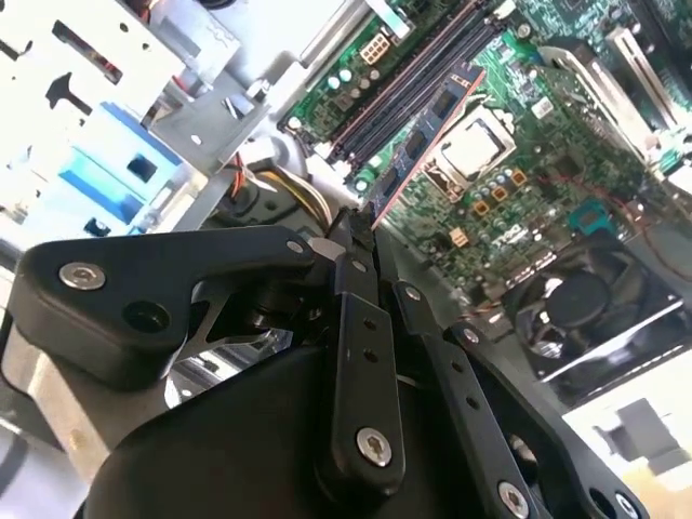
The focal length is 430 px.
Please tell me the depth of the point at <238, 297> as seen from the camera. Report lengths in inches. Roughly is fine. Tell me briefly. Depth: 4 in.
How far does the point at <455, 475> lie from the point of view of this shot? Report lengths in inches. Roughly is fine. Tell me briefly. Roughly 3 in from the viewpoint.
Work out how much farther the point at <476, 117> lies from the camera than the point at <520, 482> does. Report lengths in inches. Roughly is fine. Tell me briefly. I'd say 10 in.
